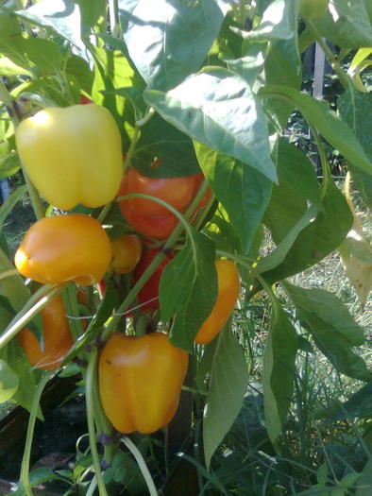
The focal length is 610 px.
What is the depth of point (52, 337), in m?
0.558
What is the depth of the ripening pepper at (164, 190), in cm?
52.3
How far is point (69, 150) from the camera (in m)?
0.440
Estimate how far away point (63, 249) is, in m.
0.468
